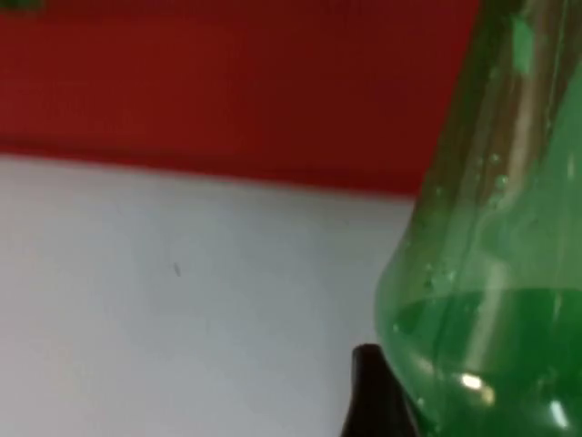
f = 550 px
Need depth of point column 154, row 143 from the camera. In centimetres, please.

24.7 centimetres.

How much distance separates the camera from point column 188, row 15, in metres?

0.252 metres.

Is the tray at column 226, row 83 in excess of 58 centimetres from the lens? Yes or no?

No.

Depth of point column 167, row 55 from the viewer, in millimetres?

250 millimetres.

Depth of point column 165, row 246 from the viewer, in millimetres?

249 millimetres.

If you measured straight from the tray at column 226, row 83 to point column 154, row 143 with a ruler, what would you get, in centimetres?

4.2 centimetres.

